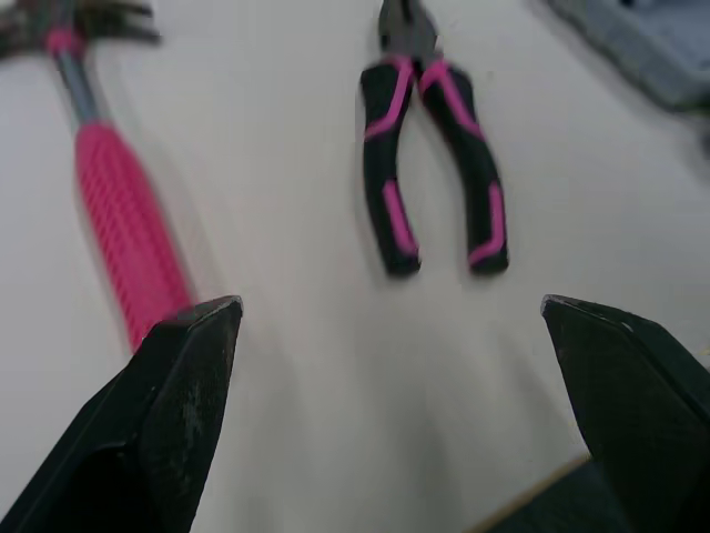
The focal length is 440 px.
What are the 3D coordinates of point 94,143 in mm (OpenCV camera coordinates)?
(-92, -44, 152)

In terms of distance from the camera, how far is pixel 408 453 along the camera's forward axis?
130 mm

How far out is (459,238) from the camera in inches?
6.55

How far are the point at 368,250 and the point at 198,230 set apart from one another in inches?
2.42

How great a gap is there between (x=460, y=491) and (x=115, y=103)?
0.192m

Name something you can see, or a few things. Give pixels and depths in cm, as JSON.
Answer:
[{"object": "hammer handle", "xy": [118, 221], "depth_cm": 14.1}]

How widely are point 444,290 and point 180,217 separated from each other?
0.098 metres

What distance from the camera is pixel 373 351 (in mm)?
143

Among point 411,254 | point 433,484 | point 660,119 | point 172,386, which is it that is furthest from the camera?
point 660,119

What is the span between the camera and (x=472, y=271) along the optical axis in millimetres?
160

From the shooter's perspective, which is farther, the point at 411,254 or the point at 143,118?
the point at 143,118

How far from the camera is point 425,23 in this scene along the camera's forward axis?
0.200m

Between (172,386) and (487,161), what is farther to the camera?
(487,161)

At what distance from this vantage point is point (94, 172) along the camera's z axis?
0.484ft

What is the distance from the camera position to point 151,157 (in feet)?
0.549

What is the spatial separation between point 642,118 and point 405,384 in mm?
175

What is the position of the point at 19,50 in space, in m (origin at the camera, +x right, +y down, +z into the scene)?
(-0.139, -0.091, 0.178)

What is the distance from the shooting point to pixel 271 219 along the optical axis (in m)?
0.161
